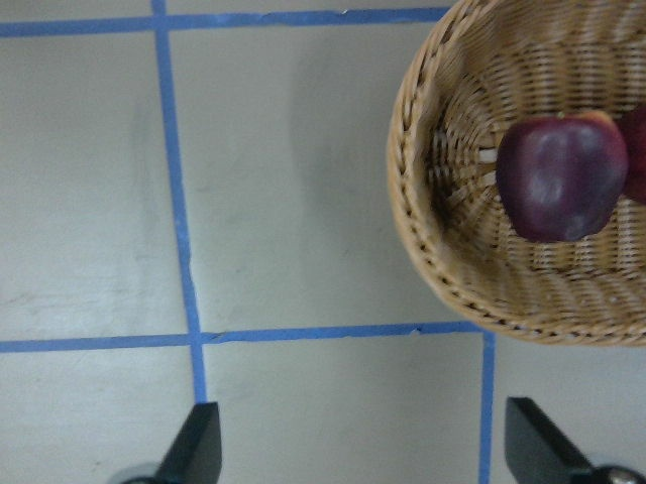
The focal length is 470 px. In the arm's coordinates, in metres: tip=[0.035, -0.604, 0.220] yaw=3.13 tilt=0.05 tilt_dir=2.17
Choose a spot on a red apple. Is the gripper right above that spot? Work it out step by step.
Red apple: pixel (631, 125)
Going straight down, the gripper lands at: (334, 279)
Gap right in the image ≈ 0.195 m
Gap up in the image ≈ 0.108 m
Image right, in the arm's axes = (cos(yaw), sin(yaw)) = (cos(3.13), sin(3.13)) = (-1.000, 0.012)
Image up, in the arm's axes = (-sin(yaw), cos(yaw)) = (-0.012, -1.000)
Move = gap right * image right + gap up * image up = 0.195 * (-1.000, 0.012) + 0.108 * (-0.012, -1.000) = (-0.196, -0.106) m
New position = tip + move = (0.035, -0.604) + (-0.196, -0.106) = (-0.161, -0.710) m
Length of the move = sqrt((-0.196)^2 + (-0.106)^2) = 0.223 m
Lined up (within 0.02 m)? 0.223 >= 0.02, so no
